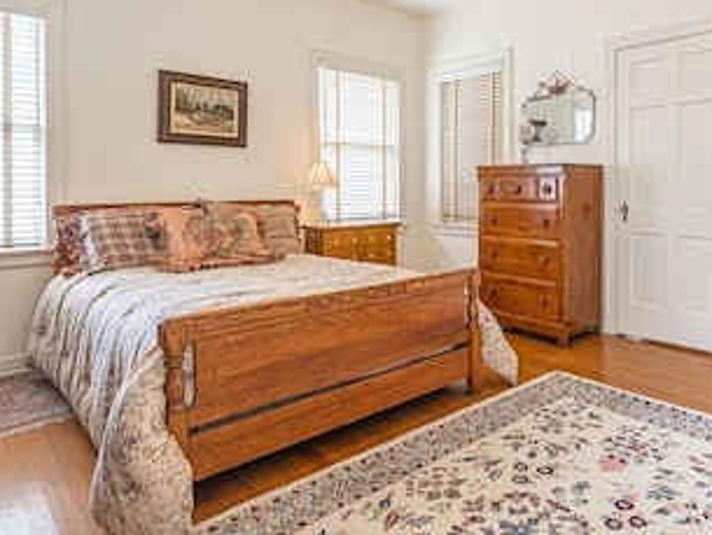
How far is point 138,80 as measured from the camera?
4.13m

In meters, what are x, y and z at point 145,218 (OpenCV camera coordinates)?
(-1.19, -0.34, 3.87)

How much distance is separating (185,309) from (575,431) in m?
1.69

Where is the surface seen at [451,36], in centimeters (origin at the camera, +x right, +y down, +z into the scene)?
(88, -213, 500)

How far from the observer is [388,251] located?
4.96 m

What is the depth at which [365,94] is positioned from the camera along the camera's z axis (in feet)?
16.8

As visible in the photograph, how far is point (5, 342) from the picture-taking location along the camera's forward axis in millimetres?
4024

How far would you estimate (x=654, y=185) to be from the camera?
11.7 ft

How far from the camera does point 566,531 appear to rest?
1865 millimetres

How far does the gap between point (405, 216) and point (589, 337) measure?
2198 millimetres

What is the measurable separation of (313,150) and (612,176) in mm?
2432

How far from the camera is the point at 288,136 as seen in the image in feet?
15.6

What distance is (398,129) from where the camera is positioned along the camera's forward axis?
5.35m

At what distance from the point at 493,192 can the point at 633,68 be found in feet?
4.48

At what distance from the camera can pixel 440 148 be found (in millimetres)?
5313

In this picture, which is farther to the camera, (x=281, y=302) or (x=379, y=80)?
(x=379, y=80)

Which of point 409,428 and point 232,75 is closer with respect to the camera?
point 409,428

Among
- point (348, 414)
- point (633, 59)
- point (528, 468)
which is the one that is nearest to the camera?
point (528, 468)

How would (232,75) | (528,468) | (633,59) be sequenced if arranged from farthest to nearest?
1. (232,75)
2. (633,59)
3. (528,468)

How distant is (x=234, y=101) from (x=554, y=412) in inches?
125

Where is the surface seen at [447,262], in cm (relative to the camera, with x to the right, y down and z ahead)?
(90, -6, 547)

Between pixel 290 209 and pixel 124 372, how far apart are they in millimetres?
2277

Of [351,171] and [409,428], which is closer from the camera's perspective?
[409,428]
